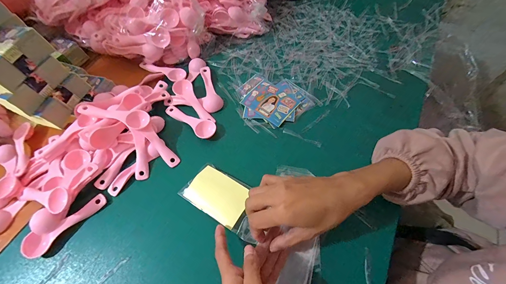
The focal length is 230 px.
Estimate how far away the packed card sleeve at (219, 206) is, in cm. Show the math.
Edges: (180, 189), (256, 243)
Real span parallel to the image plane ≈ 13.6 cm
Span in pixels = √((256 − 180)² + (243 − 189)²) = 93 px
Distance = focal length × real span ÷ span in pixels = 230 × 13.6 ÷ 93 = 33.6 cm
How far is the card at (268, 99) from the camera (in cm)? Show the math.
Edges: (244, 94), (295, 111)
Real span parallel to the image plane ≈ 9.9 cm
Span in pixels = √((295 − 244)² + (111 − 94)²) = 54 px
Distance = focal length × real span ÷ span in pixels = 230 × 9.9 ÷ 54 = 42.2 cm
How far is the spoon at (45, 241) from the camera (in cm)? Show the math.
Edges: (22, 255), (101, 193)
Real span parallel to the image plane ≈ 14.6 cm
Span in pixels = √((101 − 22)² + (255 − 193)²) = 100 px
Distance = focal length × real span ÷ span in pixels = 230 × 14.6 ÷ 100 = 33.6 cm
